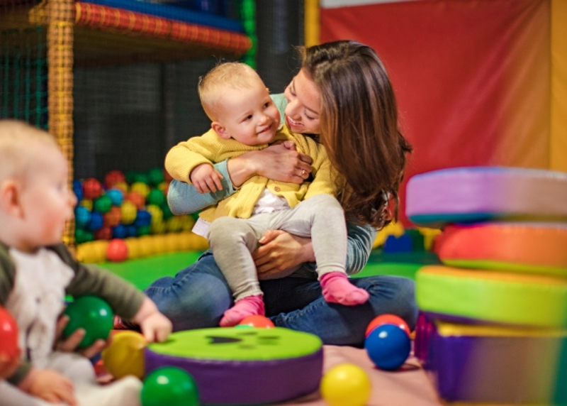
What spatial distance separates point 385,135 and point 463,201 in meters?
0.45

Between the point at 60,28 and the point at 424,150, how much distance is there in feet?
5.58

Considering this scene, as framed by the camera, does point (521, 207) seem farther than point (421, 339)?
No

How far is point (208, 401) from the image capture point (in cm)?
99

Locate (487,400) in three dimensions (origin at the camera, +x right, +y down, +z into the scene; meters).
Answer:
(0.27, 0.26, 1.00)

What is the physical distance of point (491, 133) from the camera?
10.7ft

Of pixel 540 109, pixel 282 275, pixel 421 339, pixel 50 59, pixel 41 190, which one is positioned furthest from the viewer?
pixel 540 109

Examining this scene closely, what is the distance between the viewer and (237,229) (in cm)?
143

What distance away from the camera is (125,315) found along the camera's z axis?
3.46 ft

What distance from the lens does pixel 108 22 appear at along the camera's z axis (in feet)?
8.06

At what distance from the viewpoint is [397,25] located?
132 inches

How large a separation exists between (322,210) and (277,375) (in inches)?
19.2

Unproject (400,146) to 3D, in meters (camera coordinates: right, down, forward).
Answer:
(0.23, -0.11, 1.51)

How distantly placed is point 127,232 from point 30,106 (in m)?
0.60

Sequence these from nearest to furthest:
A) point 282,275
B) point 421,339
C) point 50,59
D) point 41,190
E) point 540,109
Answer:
1. point 41,190
2. point 421,339
3. point 282,275
4. point 50,59
5. point 540,109

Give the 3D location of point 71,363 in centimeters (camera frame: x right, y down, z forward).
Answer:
(-28, 21, 98)

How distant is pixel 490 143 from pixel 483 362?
241 centimetres

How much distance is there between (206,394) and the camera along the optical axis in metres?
0.99

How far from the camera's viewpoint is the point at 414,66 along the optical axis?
335 centimetres

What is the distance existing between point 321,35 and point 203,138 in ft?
6.51

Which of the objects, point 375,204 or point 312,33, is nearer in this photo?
point 375,204

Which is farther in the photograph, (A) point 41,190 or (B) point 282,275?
(B) point 282,275

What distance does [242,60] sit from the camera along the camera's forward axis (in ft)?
10.2
